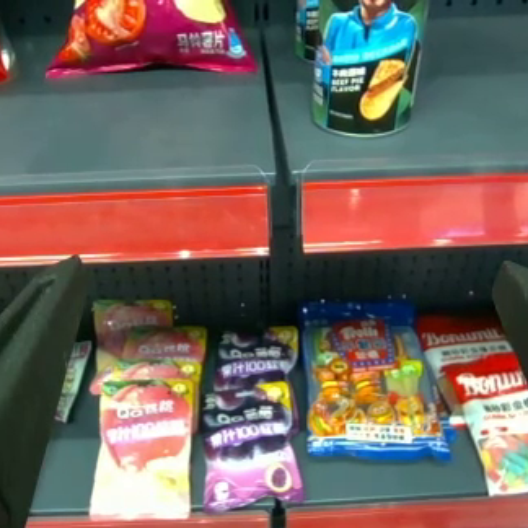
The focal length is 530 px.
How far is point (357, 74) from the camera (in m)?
0.32
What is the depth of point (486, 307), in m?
0.79
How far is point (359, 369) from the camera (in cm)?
67.1
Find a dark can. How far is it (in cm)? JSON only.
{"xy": [367, 66], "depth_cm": 31.1}
